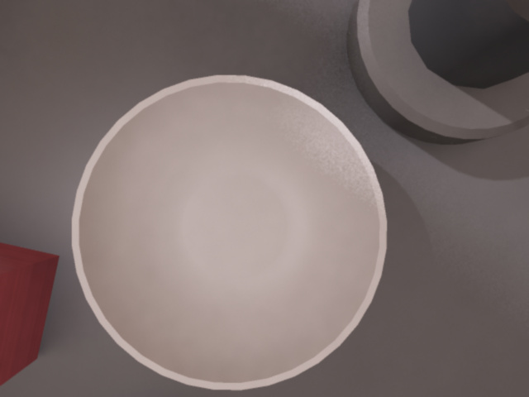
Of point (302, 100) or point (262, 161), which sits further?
point (262, 161)

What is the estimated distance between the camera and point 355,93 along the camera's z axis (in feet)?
0.800

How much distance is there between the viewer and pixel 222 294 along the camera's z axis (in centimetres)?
24.1

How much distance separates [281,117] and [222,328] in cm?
10.5

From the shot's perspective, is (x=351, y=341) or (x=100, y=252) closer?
(x=100, y=252)

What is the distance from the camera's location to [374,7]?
0.208 m

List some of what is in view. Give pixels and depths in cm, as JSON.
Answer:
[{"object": "bowl", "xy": [229, 232], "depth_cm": 24.1}]

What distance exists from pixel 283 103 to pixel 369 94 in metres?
0.045

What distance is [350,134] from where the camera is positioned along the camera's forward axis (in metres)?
0.203

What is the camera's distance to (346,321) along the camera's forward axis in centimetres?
20.7

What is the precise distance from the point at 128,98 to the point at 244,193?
0.076 meters

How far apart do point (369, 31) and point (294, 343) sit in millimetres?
142

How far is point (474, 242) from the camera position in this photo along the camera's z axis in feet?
0.804

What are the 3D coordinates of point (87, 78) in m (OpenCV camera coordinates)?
(-0.090, -0.061, 0.244)

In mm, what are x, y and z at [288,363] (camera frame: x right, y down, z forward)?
(11, 72, 210)

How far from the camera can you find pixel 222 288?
0.241 meters

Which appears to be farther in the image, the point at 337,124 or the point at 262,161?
the point at 262,161

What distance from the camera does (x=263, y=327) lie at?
0.231m
